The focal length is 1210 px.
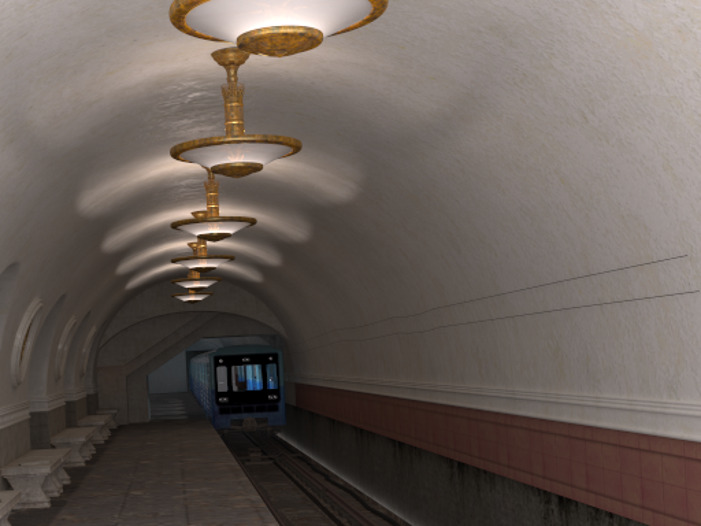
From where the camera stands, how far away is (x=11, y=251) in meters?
12.2

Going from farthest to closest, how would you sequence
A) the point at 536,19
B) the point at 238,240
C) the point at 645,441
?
the point at 238,240 → the point at 645,441 → the point at 536,19

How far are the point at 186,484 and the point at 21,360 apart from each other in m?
2.83

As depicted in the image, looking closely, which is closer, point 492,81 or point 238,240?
point 492,81

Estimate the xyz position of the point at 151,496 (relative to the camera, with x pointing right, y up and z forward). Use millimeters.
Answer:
(-2503, -2941, 15011)

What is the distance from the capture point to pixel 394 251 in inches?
604

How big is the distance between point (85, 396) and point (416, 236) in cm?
1690

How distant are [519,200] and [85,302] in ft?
46.0

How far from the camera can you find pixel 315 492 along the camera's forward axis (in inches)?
936

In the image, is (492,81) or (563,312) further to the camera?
(563,312)

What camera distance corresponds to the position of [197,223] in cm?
1371

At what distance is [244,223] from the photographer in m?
14.0

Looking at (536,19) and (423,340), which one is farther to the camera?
(423,340)

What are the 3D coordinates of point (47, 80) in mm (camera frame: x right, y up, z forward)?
(-2064, 1248, 8224)

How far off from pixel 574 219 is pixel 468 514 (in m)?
6.51

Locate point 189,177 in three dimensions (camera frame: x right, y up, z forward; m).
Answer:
(-2.02, 1.08, 15.28)

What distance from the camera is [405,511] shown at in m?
19.0

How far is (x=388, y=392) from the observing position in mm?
19459

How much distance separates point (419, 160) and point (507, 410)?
2.91m

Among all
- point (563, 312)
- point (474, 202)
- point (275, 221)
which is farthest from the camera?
point (275, 221)

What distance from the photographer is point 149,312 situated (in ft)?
108

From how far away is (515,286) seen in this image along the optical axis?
1159 cm

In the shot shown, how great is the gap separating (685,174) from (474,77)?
1.84 m
